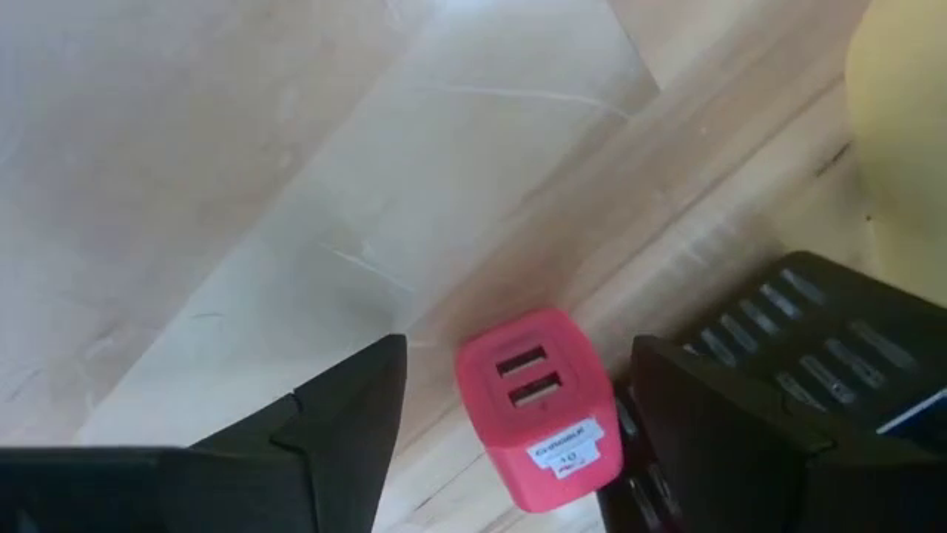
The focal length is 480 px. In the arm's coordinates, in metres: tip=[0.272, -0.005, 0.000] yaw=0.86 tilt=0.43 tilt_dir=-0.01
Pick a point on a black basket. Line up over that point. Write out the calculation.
Black basket: at (784, 356)
Spot straight below the gripper: (499, 305)
Gap right in the picture ≈ 0.069 m
Gap up in the picture ≈ -0.011 m
Picture right, in the arm's axes = (cos(yaw), sin(yaw)) = (cos(0.86), sin(0.86)) = (0.652, 0.758)
Picture up, in the arm's axes = (-sin(yaw), cos(yaw)) = (-0.758, 0.652)
Move = gap right · picture right + gap up · picture up = 0.069 · (0.652, 0.758) + (-0.011) · (-0.758, 0.652) = (0.053, 0.045) m
New position = tip + move = (0.272, -0.005) + (0.053, 0.045) = (0.325, 0.040) m
Distance to move = √(0.053² + 0.045²) = 0.070 m
Lined up before moving (within 0.02 m)? 0.070 ≥ 0.02, so no
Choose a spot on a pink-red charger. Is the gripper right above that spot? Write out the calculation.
Pink-red charger: at (533, 407)
Spot straight below the gripper: (499, 305)
Gap right in the picture ≈ 0.001 m
Gap up in the picture ≈ -0.011 m
Picture right, in the arm's axes = (cos(yaw), sin(yaw)) = (cos(0.86), sin(0.86)) = (0.652, 0.758)
Picture up, in the arm's axes = (-sin(yaw), cos(yaw)) = (-0.758, 0.652)
Move = gap right · picture right + gap up · picture up = 0.001 · (0.652, 0.758) + (-0.011) · (-0.758, 0.652) = (0.009, -0.006) m
New position = tip + move = (0.272, -0.005) + (0.009, -0.006) = (0.281, -0.011) m
Distance to move = √(0.009² + (-0.006)²) = 0.011 m
Lined up (within 0.02 m)? 0.011 < 0.02, so yes
